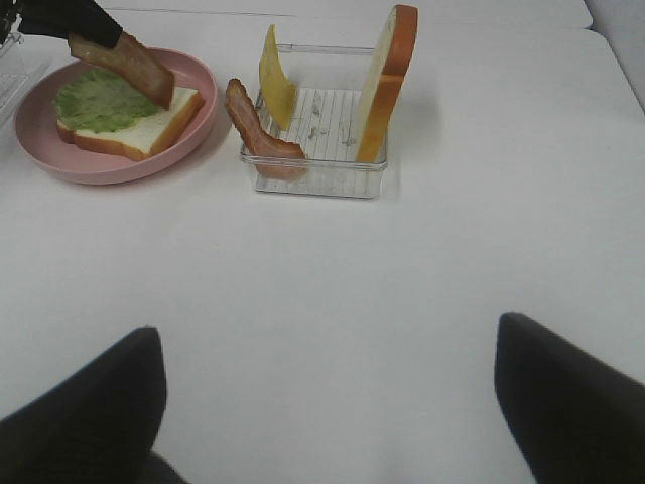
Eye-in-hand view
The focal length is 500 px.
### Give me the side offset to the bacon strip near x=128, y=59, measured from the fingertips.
Should be 17.2 cm to the left.

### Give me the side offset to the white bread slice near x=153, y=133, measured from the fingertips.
Should be 16.0 cm to the left.

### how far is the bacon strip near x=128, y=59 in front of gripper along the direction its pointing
I'd say 39.8 cm.

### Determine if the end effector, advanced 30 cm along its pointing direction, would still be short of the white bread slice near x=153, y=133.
yes

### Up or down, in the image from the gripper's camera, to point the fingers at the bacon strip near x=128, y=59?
Shift up.

